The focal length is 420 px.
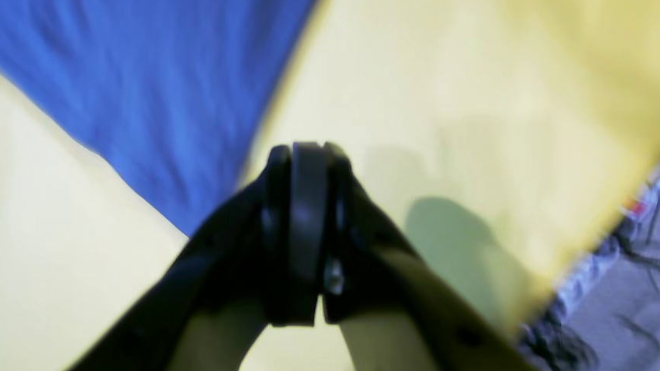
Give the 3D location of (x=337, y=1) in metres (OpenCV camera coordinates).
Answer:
(0.003, -0.081, 0.190)

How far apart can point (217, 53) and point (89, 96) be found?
0.107m

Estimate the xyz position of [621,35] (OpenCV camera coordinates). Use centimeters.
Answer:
(9.8, -5.0, 15.1)

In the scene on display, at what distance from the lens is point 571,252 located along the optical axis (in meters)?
0.158

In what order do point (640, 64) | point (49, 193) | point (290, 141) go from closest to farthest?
point (640, 64) → point (290, 141) → point (49, 193)

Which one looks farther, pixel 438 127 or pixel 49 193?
pixel 49 193

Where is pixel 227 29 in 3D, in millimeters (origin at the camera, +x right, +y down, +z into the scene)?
(-53, -80, 216)

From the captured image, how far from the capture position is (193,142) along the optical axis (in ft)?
0.753

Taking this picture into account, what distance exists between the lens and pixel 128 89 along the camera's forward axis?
24.8 centimetres

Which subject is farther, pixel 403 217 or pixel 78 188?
pixel 78 188

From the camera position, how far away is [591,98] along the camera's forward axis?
0.506ft

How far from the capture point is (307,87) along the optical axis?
19.9 centimetres

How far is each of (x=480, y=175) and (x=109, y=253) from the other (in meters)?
0.230

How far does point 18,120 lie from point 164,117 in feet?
0.493

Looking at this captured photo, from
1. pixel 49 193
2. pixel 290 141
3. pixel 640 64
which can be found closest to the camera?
pixel 640 64

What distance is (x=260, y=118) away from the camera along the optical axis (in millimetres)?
211

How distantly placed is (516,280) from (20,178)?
0.338m

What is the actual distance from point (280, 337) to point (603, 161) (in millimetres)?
161

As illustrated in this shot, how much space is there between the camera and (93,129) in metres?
0.264

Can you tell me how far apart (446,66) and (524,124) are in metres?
0.037

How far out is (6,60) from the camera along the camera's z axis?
300 mm

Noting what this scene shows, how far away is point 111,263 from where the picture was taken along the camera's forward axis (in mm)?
262
